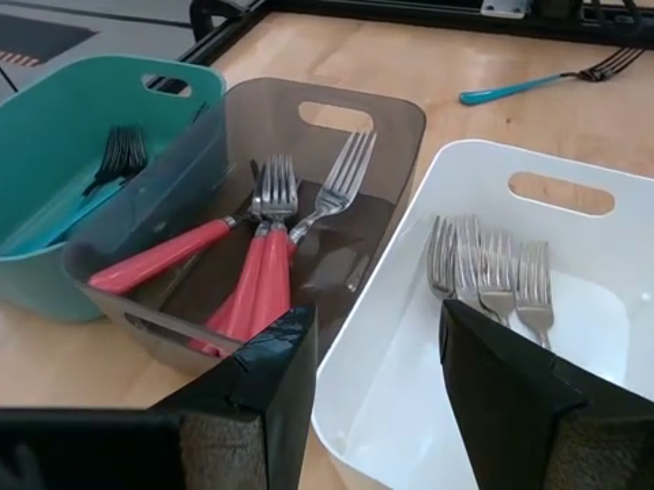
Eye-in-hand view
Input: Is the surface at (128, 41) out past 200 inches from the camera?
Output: no
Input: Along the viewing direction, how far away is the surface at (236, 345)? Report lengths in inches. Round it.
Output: About 7 inches.
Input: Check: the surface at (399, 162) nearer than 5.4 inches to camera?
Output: no
